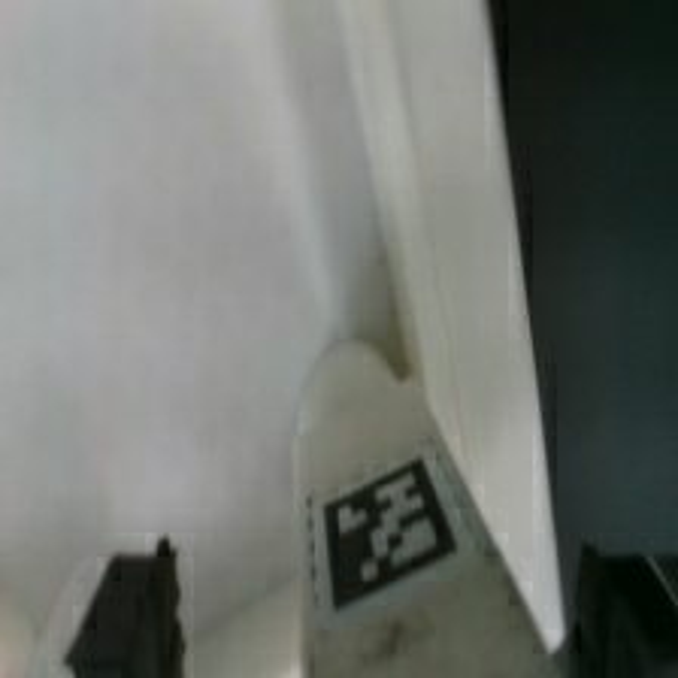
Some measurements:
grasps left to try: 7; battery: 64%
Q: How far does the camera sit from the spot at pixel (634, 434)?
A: Approximately 16.6 cm
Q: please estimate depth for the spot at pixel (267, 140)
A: Approximately 13.0 cm
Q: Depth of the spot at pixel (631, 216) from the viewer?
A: Approximately 15.3 cm
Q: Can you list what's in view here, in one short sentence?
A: A pale object with a black-and-white square marker, a white surface, a long whitish edge, a dark area on the right and dark gripper tips at the bottom.
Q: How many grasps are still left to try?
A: 7 grasps
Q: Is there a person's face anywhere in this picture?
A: No, no face is visible.
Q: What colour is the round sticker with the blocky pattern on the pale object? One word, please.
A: Square
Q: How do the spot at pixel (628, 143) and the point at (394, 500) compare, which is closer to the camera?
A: The point at (394, 500)
